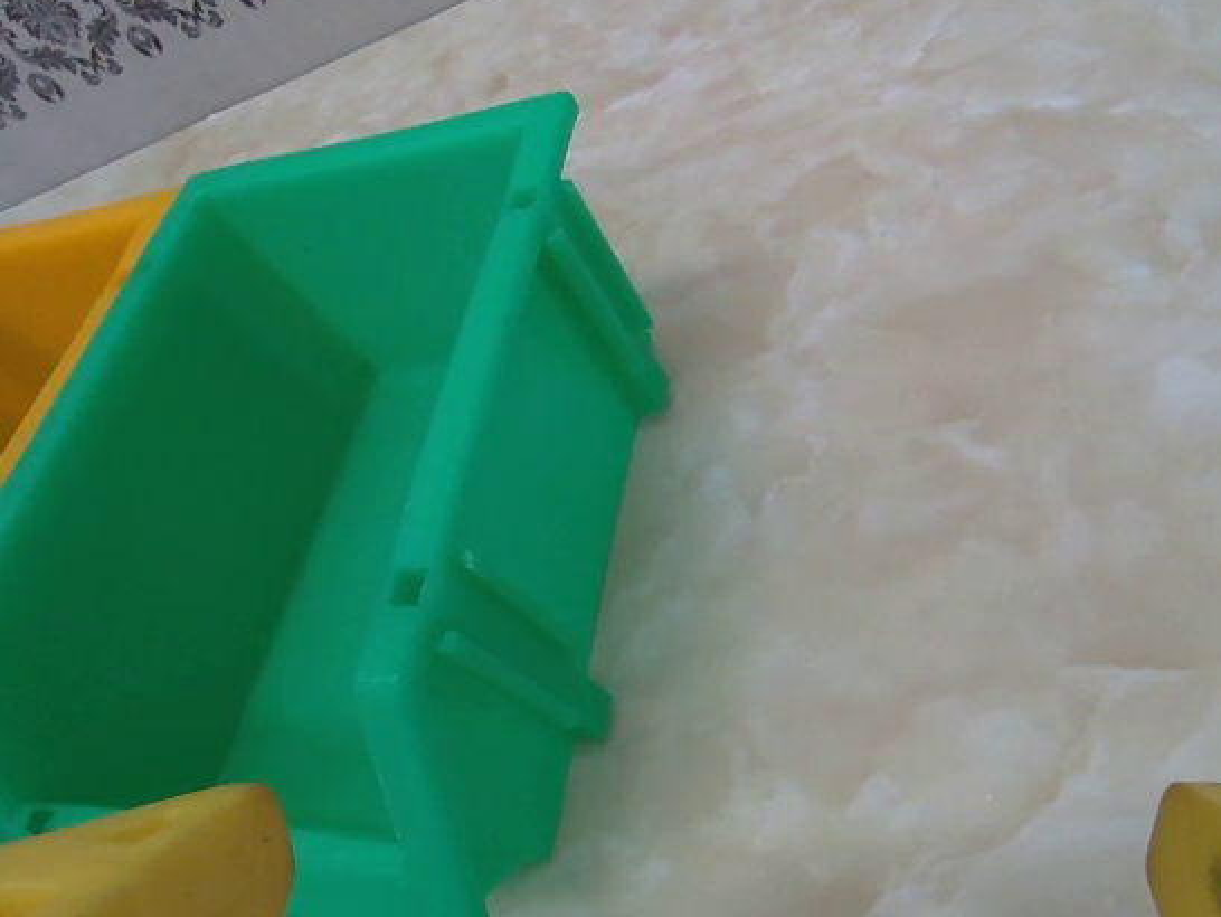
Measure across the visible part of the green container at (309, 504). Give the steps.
Actual size ≈ 13.1 cm
Edge pixels: (28, 453), (607, 556)
Size in pixels = √((607 − 28)² + (556 − 453)²) = 588 px
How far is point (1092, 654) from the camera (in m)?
0.18
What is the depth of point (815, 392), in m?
0.23
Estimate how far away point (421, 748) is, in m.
0.14
